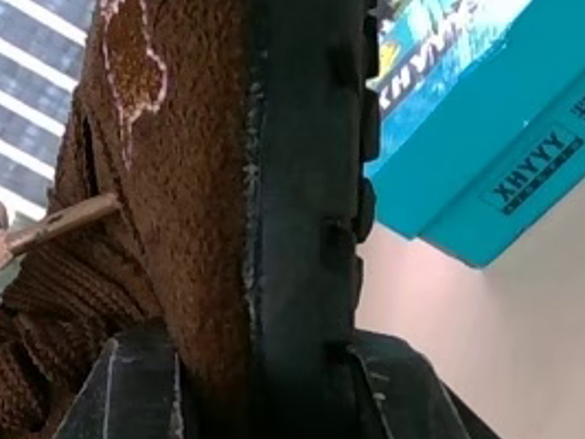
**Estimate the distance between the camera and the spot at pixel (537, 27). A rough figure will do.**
About 0.42 metres

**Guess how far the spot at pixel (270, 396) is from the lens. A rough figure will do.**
About 0.08 metres

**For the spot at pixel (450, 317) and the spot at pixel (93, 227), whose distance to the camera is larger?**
The spot at pixel (450, 317)

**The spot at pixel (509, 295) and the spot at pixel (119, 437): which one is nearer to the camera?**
The spot at pixel (119, 437)

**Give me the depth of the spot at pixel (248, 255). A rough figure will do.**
About 0.08 metres

